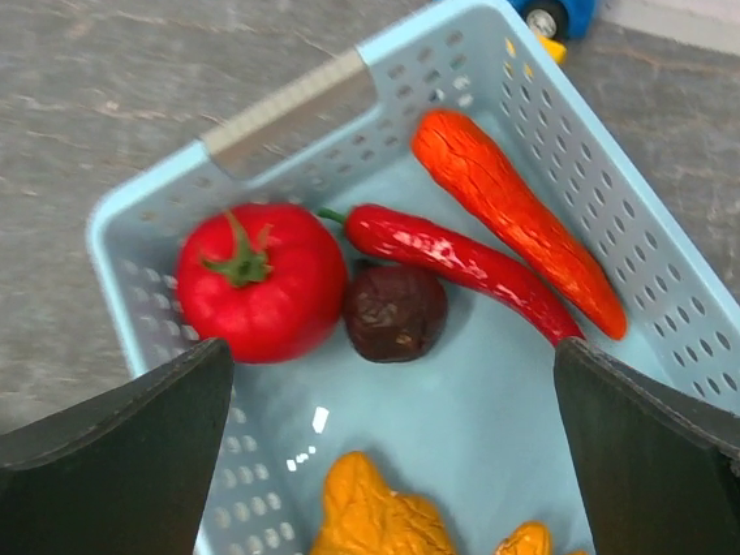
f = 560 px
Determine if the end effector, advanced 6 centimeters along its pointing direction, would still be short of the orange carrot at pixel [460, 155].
Yes

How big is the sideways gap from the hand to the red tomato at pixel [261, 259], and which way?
Relative to the jaws, the side-to-side position of the red tomato at pixel [261, 259] is 5.9 centimeters left.

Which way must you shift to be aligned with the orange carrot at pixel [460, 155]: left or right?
The side of the gripper that the orange carrot at pixel [460, 155] is on is the right.

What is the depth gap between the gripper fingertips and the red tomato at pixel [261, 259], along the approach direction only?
Looking down the gripper's axis, the fingertips are behind the red tomato at pixel [261, 259] by 8.5 centimeters.

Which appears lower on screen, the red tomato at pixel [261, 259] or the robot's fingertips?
The robot's fingertips are lower in the camera image.

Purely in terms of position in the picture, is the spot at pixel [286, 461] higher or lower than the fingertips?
In the picture, the spot at pixel [286, 461] appears lower than the fingertips.

